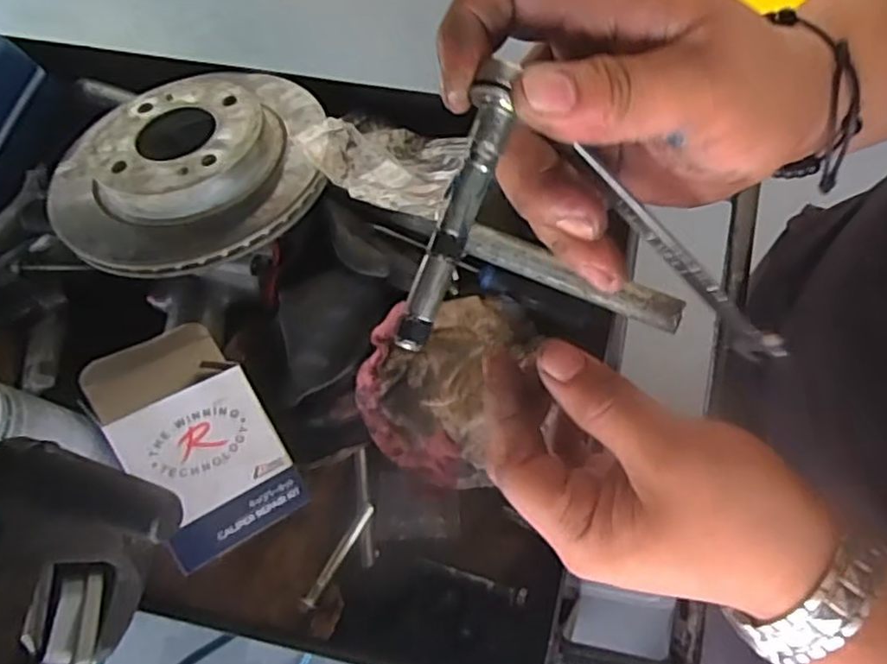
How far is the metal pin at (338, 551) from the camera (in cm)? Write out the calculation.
Endpoints: (373, 505), (303, 610)
Real size ≈ 9.2 cm
Size in pixels = √((373 − 303)² + (610 − 505)²) = 126 px
Focal length ≈ 680 px
Depth = focal length × real size / size in pixels = 680 × 9.2 / 126 = 49.7 cm
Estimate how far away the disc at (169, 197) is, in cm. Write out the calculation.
Endpoints: (46, 201), (323, 114)
Real size ≈ 23.5 cm
Size in pixels = √((323 − 46)² + (201 − 114)²) = 290 px
Depth = focal length × real size / size in pixels = 680 × 23.5 / 290 = 55.1 cm
